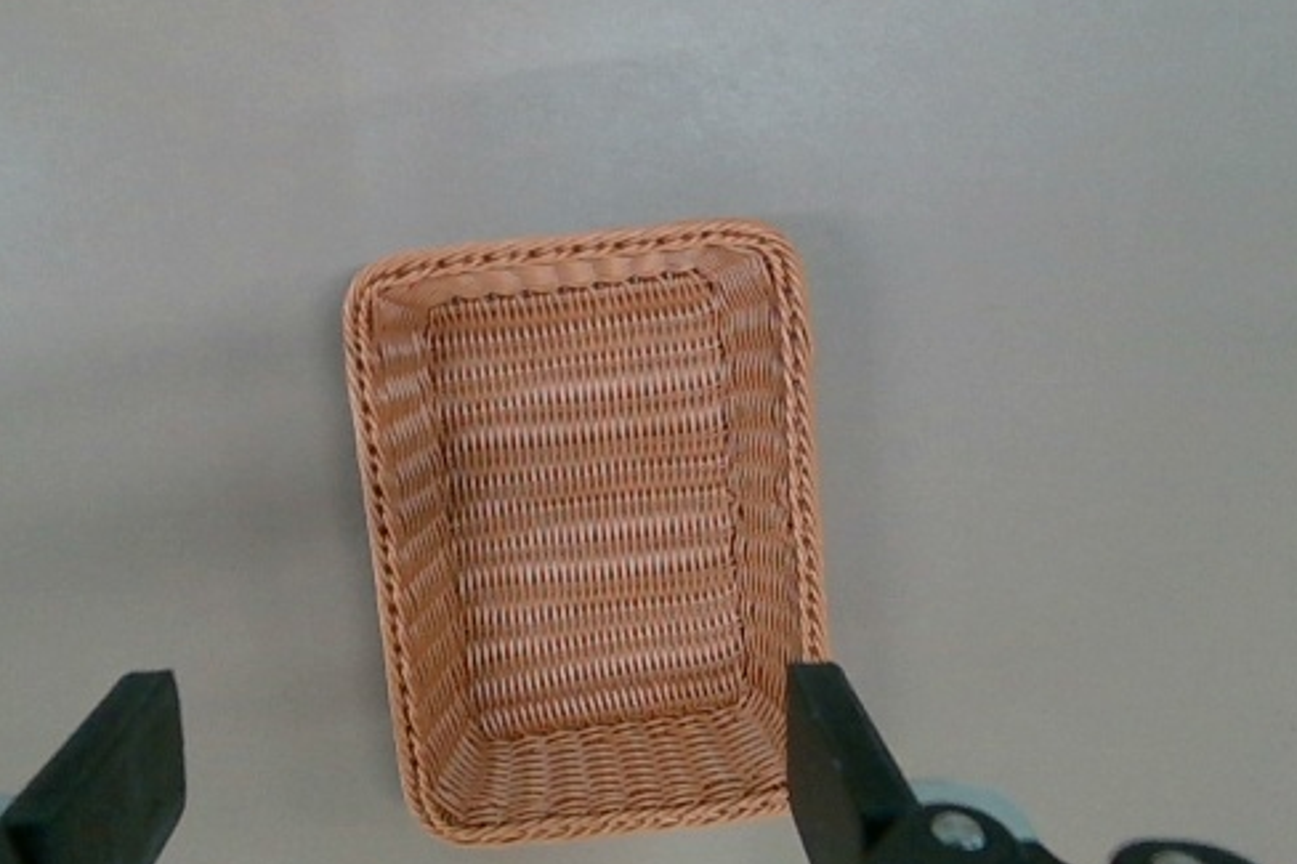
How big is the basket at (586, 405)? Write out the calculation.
Physical size ≈ 33.6 cm
Edges: (567, 238), (626, 830)
Size in the image = √((626 − 567)² + (830 − 238)²) = 595 px
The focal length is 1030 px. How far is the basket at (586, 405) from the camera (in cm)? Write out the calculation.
Depth = focal length × physical size / size in the image = 1030 × 33.6 / 595 = 58.2 cm
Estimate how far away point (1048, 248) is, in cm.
59.4
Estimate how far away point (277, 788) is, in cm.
63.8
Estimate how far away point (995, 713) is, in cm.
63.1
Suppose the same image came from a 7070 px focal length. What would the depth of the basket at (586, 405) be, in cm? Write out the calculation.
Depth = focal length × physical size / size in the image = 7070 × 33.6 / 595 = 399.2 cm
